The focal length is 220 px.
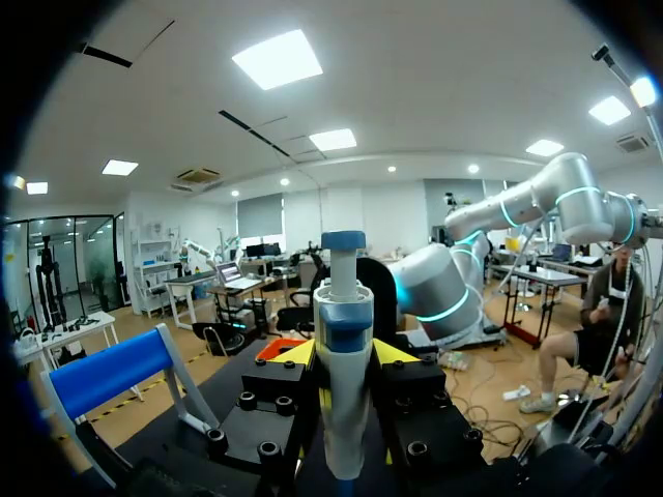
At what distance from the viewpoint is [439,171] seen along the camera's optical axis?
4.350m

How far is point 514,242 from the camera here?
335.0 cm

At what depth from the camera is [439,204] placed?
499.8cm

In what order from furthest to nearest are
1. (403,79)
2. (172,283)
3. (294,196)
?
(294,196)
(172,283)
(403,79)

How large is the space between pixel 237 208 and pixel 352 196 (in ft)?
11.028

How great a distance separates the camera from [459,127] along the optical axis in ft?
7.784

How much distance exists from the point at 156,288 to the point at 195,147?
9.046ft

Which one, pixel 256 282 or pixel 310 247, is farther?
pixel 310 247

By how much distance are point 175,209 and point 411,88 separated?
201.39 inches

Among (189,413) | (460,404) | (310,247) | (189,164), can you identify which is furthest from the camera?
(310,247)

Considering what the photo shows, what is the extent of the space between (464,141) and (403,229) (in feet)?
8.940

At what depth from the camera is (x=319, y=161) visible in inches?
146.54

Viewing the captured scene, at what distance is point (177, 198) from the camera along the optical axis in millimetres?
3946

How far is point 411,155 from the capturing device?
340.1 centimetres

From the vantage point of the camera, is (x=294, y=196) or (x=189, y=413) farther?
(x=294, y=196)

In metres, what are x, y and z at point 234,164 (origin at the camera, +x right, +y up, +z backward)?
(-1.884, 1.660, -3.270)

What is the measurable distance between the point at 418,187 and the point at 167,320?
20.052 feet

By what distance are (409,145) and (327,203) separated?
2.653 meters

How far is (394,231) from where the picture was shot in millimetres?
5217

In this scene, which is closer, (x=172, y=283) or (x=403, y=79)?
(x=403, y=79)

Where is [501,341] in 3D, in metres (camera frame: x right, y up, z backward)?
(1.644, -0.851, -1.709)

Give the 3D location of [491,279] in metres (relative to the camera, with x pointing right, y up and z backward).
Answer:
(3.493, -0.477, -4.285)

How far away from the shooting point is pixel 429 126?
8.130ft
